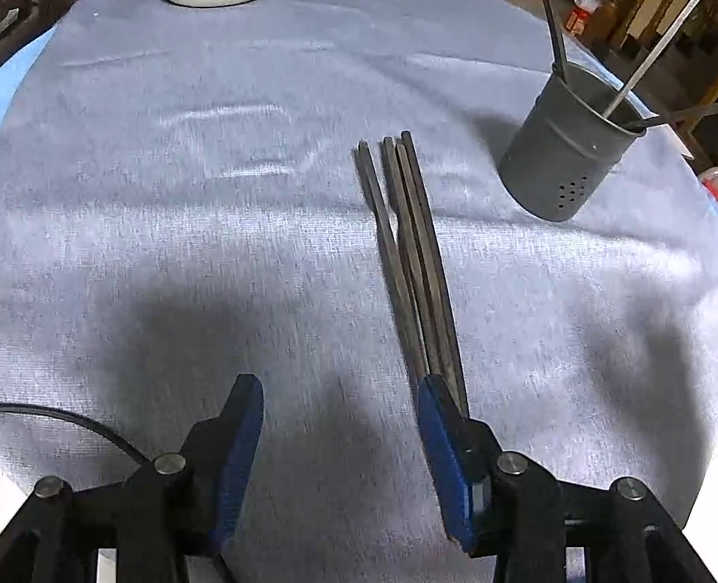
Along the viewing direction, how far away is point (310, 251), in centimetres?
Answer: 22.7 centimetres
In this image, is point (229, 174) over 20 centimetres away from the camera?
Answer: Yes
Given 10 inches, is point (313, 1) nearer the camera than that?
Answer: No
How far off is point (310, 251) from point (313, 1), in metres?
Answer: 0.376 metres
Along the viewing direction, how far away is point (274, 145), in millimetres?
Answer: 265 millimetres
